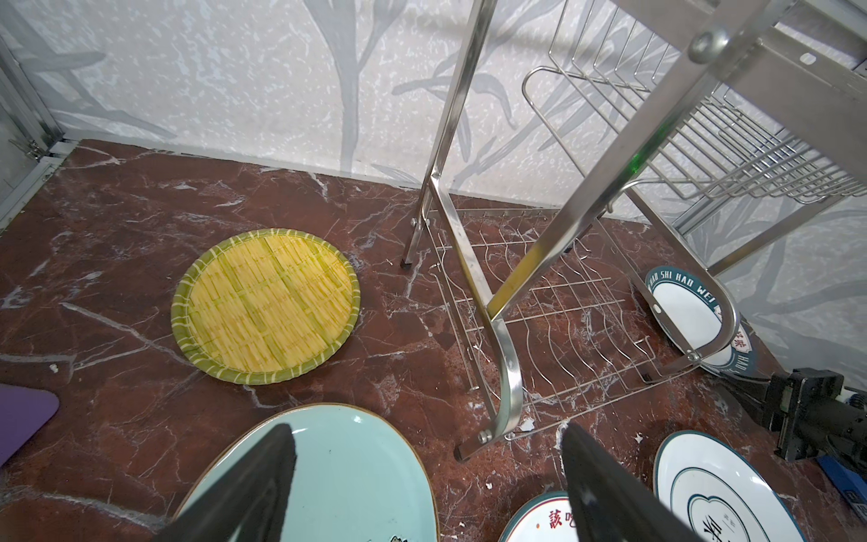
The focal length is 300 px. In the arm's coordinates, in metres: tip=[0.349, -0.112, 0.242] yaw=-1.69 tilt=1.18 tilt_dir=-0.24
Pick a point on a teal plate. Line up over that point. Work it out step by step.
Teal plate: at (359, 495)
Where the gripper would land: (351, 508)
Offset right in the picture ≈ 0.006 m
Offset up in the picture ≈ 0.008 m
Picture right, in the arm's axes = (cos(yaw), sin(yaw)) = (cos(-1.69), sin(-1.69)) = (-0.119, -0.993)
Picture up, in the arm's axes = (-sin(yaw), cos(yaw)) = (0.993, -0.119)
Move = offset right * picture right + offset up * picture up = 0.006 * (-0.119, -0.993) + 0.008 * (0.993, -0.119) = (0.007, -0.007) m
New position = tip + move = (0.349, -0.112) + (0.007, -0.007) = (0.356, -0.119) m
Distance to move = sqrt(0.007^2 + (-0.007)^2) = 0.010 m
Lined up already (within 0.02 m)? 0.010 < 0.02, so yes
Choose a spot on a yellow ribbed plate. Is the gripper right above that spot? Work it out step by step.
Yellow ribbed plate: at (266, 301)
Where the gripper would land: (351, 508)
Offset right in the picture ≈ -0.120 m
Offset up in the picture ≈ 0.171 m
Picture right, in the arm's axes = (cos(yaw), sin(yaw)) = (cos(-1.69), sin(-1.69)) = (-0.119, -0.993)
Picture up, in the arm's axes = (-sin(yaw), cos(yaw)) = (0.993, -0.119)
Move = offset right * picture right + offset up * picture up = -0.120 * (-0.119, -0.993) + 0.171 * (0.993, -0.119) = (0.184, 0.099) m
New position = tip + move = (0.349, -0.112) + (0.184, 0.099) = (0.533, -0.013) m
Distance to move = sqrt(0.184^2 + 0.099^2) = 0.209 m
Lined up (within 0.02 m)? 0.209 >= 0.02, so no
